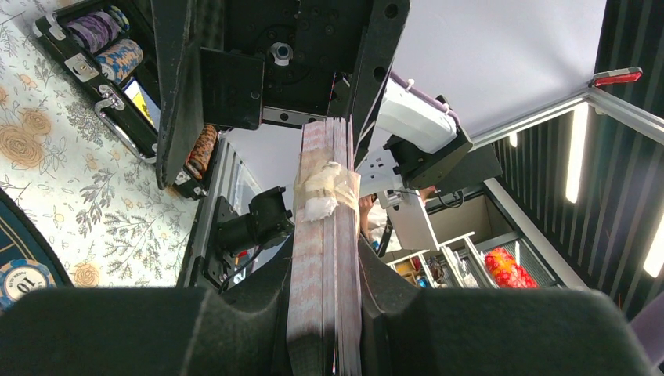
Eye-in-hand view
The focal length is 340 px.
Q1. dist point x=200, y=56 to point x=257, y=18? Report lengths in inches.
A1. 1.6

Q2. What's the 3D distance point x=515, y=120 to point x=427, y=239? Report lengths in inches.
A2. 19.4

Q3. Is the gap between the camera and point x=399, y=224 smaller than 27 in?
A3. No.

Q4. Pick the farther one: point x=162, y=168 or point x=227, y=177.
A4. point x=227, y=177

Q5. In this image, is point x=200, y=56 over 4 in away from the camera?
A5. Yes.

